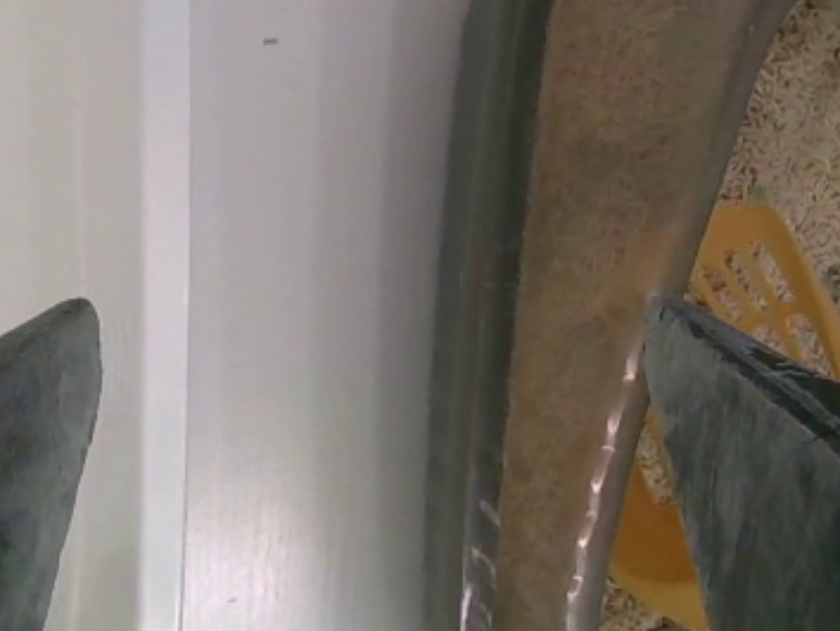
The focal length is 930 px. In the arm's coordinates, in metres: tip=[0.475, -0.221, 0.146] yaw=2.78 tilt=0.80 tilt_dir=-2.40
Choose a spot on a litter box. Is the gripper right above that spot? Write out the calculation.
Litter box: at (592, 124)
Going straight down, the gripper lands at: (184, 204)
Offset right in the image ~ 0.081 m
Offset up in the image ~ 0.026 m
Image right, in the arm's axes = (cos(yaw), sin(yaw)) = (cos(2.78), sin(2.78)) = (-0.935, 0.354)
Image up, in the arm's axes = (-sin(yaw), cos(yaw)) = (-0.354, -0.935)
Move = offset right * image right + offset up * image up = 0.081 * (-0.935, 0.354) + 0.026 * (-0.354, -0.935) = (-0.085, 0.004) m
Target = tip + move = (0.475, -0.221) + (-0.085, 0.004) = (0.390, -0.217) m
Length of the move = sqrt((-0.085)**2 + 0.004**2) = 0.085 m
Lined up (within 0.02 m)? 0.085 >= 0.02, so no
